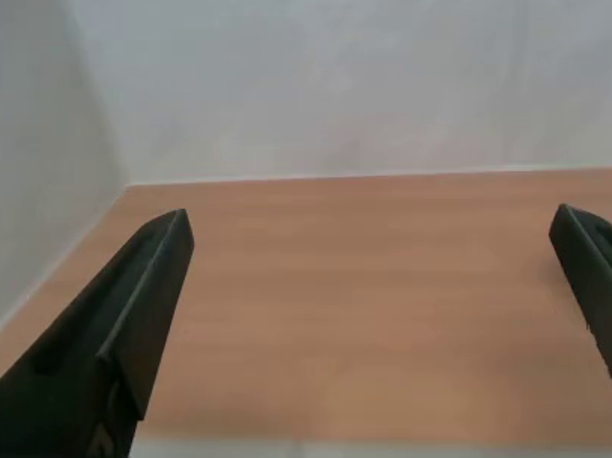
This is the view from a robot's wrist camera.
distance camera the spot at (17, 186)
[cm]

77.9 cm

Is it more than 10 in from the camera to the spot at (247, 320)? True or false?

True

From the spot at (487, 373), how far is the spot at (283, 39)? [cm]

62.6 cm

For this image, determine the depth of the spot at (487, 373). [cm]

52.4 cm

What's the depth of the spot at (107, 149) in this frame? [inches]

39.2 in

